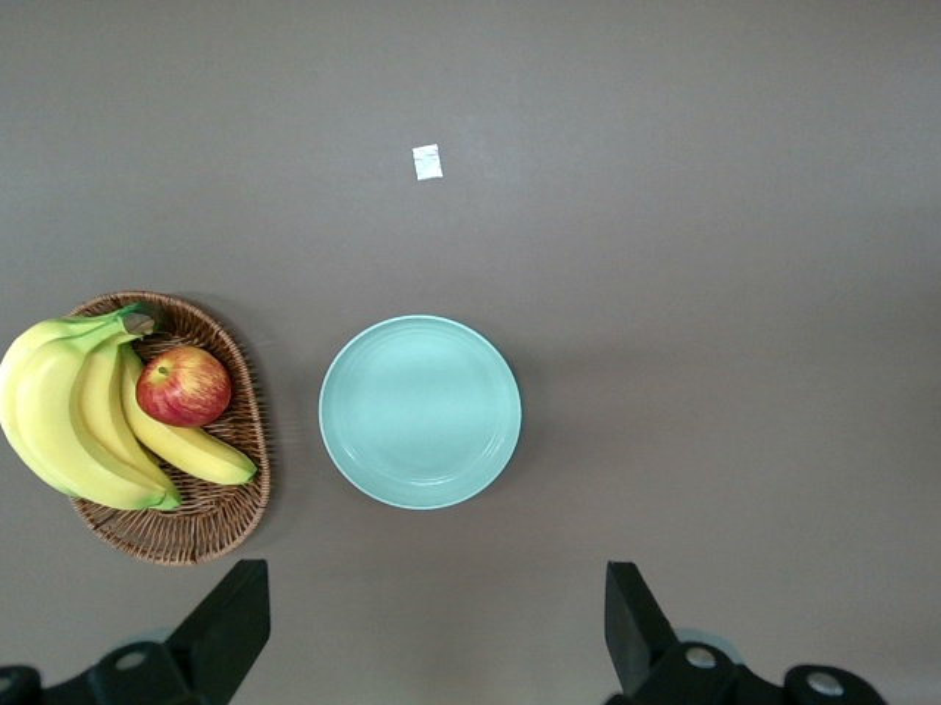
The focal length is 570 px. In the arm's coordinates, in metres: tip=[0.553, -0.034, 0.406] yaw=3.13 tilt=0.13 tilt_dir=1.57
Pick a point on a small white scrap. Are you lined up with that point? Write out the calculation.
Small white scrap: pixel (427, 163)
Spot straight below the gripper: (463, 333)
Gap right in the image ≈ -0.029 m
Gap up in the image ≈ 0.159 m
Image right, in the arm's axes = (cos(yaw), sin(yaw)) = (cos(3.13), sin(3.13)) = (-1.000, 0.012)
Image up, in the arm's axes = (-sin(yaw), cos(yaw)) = (-0.012, -1.000)
Move = gap right × image right + gap up × image up = -0.029 × (-1.000, 0.012) + 0.159 × (-0.012, -1.000) = (0.027, -0.159) m
Target = tip + move = (0.553, -0.034) + (0.027, -0.159) = (0.580, -0.193) m
Distance to move = √(0.027² + (-0.159)²) = 0.161 m
Lined up (within 0.02 m)? 0.161 ≥ 0.02, so no
